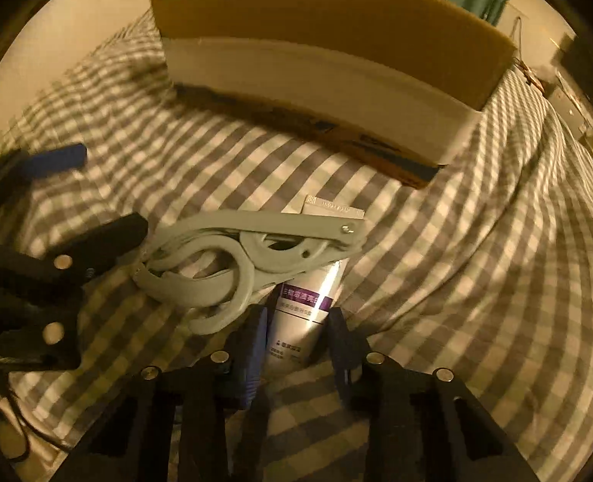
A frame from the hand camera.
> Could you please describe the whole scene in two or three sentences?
A black gripper is positioned around a white tube with a purple band, lying on a checked cloth. A pale grey-green hinged object with looped parts rests partly over the tube, and a cardboard box sits behind them. Another dark jointed device with a blue tip is visible on the left.
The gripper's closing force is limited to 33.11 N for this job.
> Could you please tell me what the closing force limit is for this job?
33.11 N
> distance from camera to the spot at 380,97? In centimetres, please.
9.5
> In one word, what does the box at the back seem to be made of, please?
Cardboard
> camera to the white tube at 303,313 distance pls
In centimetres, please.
10.6
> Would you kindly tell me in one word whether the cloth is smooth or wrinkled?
Wrinkled
